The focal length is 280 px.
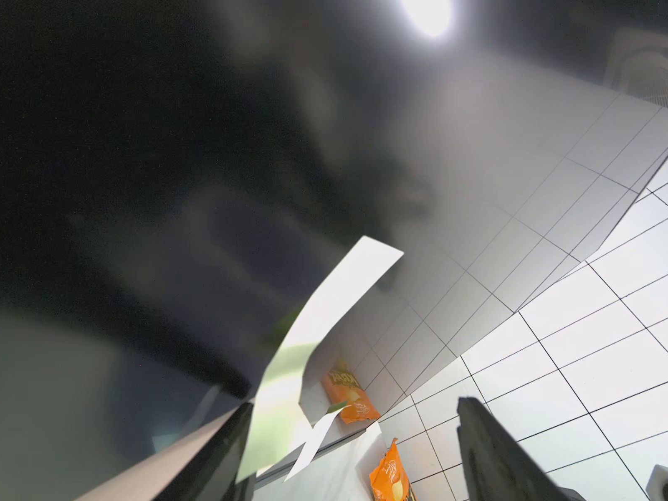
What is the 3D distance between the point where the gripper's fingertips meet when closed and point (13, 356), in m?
0.081

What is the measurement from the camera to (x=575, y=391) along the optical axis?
0.532 metres

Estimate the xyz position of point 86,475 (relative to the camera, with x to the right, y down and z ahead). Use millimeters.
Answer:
(-63, 54, 74)

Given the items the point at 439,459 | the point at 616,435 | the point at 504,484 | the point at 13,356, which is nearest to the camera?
the point at 13,356

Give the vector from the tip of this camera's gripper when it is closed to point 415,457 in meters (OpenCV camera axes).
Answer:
(0.195, 0.418, 0.577)

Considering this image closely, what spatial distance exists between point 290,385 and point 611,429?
701 mm

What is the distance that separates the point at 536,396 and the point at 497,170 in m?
0.689

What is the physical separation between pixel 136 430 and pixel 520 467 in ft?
0.305

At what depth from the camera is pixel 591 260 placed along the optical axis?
0.557 metres

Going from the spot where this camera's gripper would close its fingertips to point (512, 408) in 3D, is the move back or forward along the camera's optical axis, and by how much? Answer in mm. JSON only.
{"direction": "forward", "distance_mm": 492}

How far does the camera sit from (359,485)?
22.00 inches

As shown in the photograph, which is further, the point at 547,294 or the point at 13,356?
the point at 547,294

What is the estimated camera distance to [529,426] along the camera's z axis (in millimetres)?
564

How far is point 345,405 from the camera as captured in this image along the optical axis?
0.182 meters

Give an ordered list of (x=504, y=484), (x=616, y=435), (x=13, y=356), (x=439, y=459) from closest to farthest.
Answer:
(x=13, y=356) < (x=504, y=484) < (x=616, y=435) < (x=439, y=459)

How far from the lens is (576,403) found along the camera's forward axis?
528mm

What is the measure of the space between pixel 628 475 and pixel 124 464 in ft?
2.484

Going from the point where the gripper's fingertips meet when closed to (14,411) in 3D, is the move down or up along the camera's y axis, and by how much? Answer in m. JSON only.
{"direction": "up", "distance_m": 0.026}

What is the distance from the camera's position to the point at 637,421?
0.475 metres

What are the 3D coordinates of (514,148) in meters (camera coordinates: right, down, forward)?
(0.048, -0.025, 0.073)

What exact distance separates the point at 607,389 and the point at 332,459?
53.2cm

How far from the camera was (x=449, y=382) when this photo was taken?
669 millimetres

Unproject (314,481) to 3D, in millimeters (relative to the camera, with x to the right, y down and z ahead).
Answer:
(-34, 377, 491)

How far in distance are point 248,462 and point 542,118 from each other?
121mm

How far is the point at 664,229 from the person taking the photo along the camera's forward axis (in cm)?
50.3

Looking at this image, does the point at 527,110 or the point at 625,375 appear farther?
the point at 625,375
